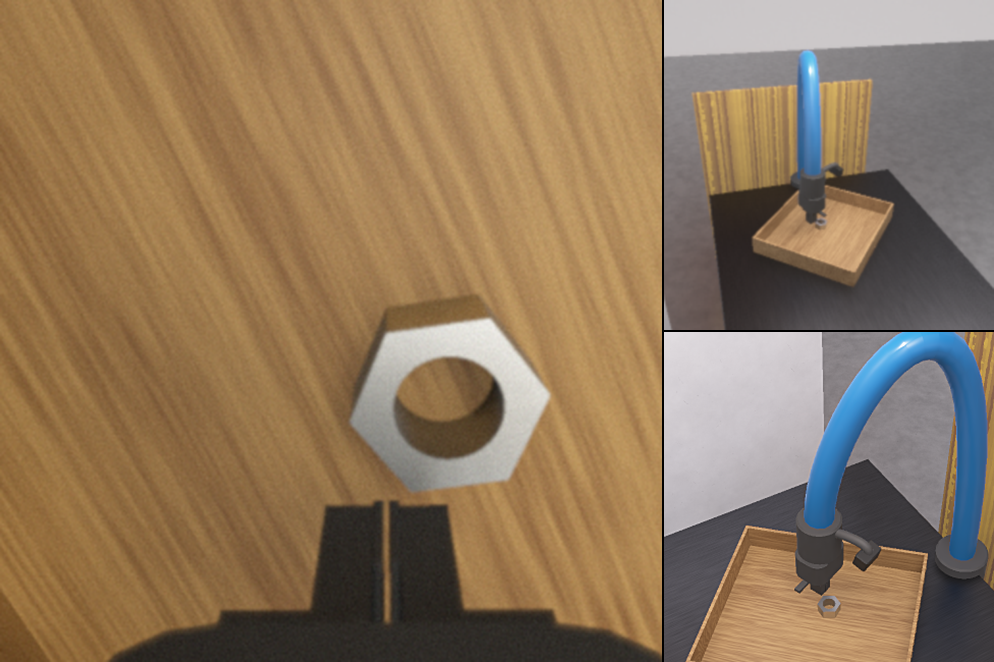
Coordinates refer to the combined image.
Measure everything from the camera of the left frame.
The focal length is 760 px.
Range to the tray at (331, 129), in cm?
14.2
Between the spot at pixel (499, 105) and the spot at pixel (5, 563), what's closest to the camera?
spot at pixel (499, 105)
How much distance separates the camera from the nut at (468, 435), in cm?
14.9
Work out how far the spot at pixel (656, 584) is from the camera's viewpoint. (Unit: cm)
16.7
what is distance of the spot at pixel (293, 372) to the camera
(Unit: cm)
15.7
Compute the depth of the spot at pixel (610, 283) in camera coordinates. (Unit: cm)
14.7
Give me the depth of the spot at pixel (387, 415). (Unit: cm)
14.0
